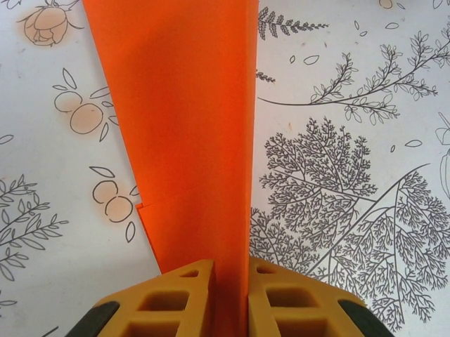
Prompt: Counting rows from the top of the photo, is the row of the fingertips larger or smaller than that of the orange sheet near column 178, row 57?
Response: larger

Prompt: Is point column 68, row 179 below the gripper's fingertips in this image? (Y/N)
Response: N

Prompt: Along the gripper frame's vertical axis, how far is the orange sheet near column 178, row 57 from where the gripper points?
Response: up 6.5 centimeters

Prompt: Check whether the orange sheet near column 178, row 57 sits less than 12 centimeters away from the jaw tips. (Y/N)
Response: Y

